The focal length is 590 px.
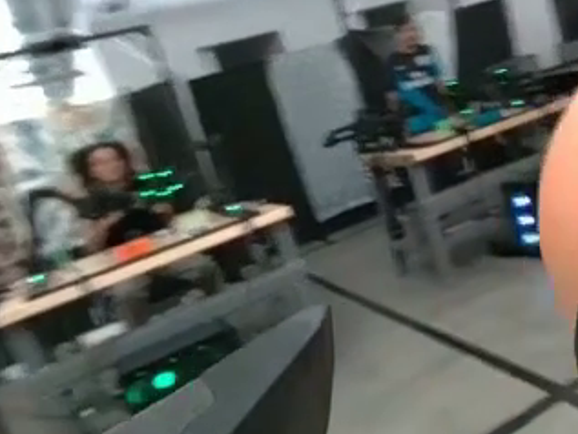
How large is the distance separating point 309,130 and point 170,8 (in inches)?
42.96

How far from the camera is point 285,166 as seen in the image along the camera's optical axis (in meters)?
3.727

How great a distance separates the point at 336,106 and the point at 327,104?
0.062m

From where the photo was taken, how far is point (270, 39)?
152.04 inches

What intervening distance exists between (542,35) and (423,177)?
5.954ft

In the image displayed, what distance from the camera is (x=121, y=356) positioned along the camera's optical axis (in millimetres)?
2575

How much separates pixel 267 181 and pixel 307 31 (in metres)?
1.035

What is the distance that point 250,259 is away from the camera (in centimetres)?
288.7

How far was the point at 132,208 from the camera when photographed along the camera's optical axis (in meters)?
2.917

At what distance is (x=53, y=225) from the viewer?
114.09 inches

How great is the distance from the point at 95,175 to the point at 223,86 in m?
1.026

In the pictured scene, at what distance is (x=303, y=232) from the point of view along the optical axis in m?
3.780

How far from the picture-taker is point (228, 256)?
2861 mm

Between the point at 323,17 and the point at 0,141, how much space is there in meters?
2.007

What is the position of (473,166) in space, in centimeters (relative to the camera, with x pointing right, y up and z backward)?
(102.1, 28.0, -315.9)

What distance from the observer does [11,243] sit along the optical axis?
10.709 feet

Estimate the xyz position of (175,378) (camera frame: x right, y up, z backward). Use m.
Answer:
(-0.456, -0.675, -2.577)

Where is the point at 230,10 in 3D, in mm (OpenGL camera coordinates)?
(-341, 1289, -3828)
